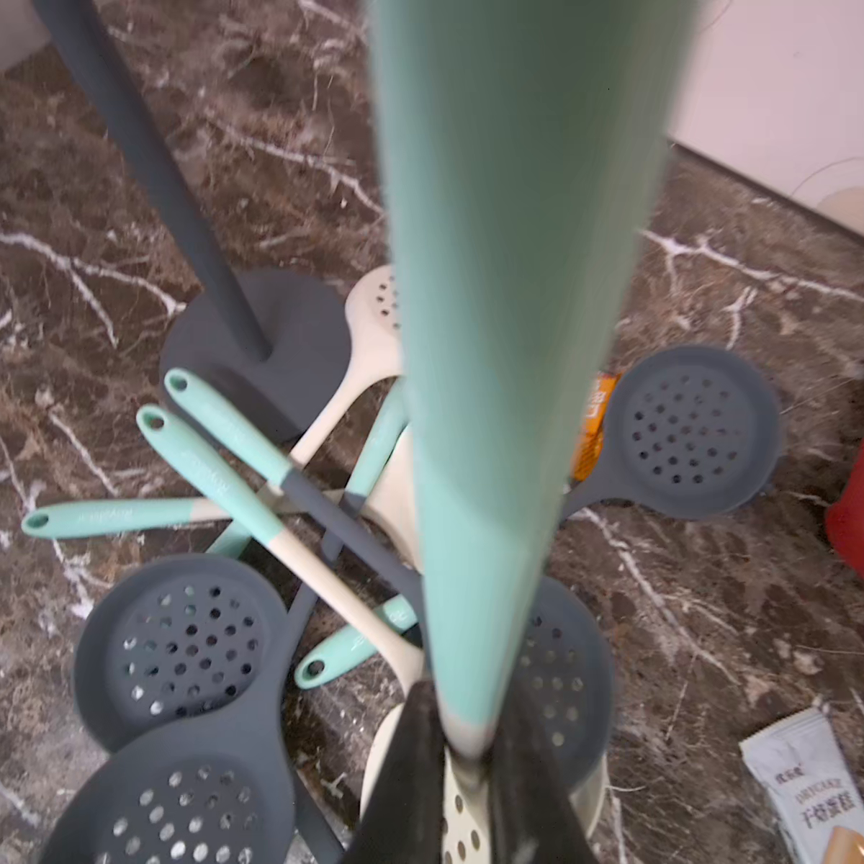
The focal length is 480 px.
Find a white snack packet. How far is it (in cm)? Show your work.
Location: (795, 760)
Endpoints: (780, 816), (853, 783)
Size in pixels = √((853 − 780)² + (816 − 783)²) = 80 px
True size ≈ 4.4 cm
Depth = focal length × true size / size in pixels = 480 × 4.4 / 80 = 26.4 cm
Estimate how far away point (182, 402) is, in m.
0.30
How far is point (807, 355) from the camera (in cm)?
36.2
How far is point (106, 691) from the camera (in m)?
0.24
